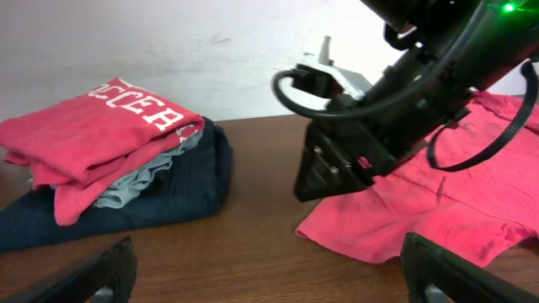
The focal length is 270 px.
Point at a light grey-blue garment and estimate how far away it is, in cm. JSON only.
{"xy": [124, 189], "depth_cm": 31.8}
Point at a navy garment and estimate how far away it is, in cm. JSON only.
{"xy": [182, 198], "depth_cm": 33.5}
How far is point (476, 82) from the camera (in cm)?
17.1
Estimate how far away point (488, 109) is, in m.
0.576
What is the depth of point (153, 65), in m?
0.556
